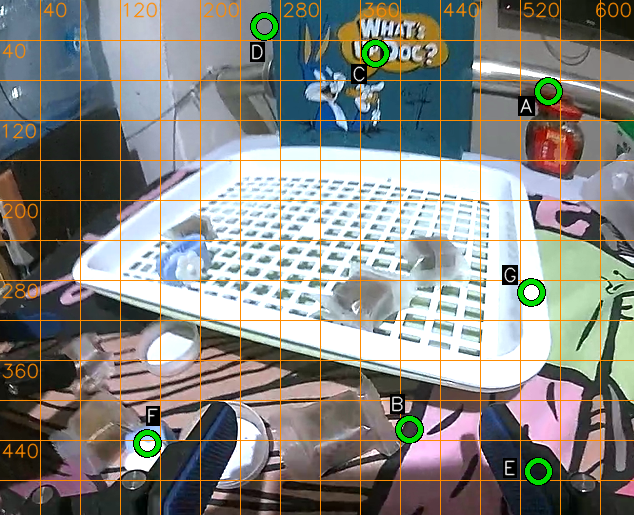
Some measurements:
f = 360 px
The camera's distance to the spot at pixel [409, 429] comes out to 14.4 centimeters.
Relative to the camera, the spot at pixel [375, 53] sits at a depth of 40.7 centimeters.
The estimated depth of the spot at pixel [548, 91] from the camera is 39.7 centimeters.
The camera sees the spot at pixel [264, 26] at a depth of 66.7 centimeters.
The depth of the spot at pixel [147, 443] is 12.3 centimeters.
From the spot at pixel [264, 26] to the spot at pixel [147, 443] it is 80.3 centimeters.
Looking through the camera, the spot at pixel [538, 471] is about 6.3 centimeters away.
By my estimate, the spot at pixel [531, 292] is 16.0 centimeters from the camera.
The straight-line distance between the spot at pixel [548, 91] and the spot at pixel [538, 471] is 52.4 centimeters.
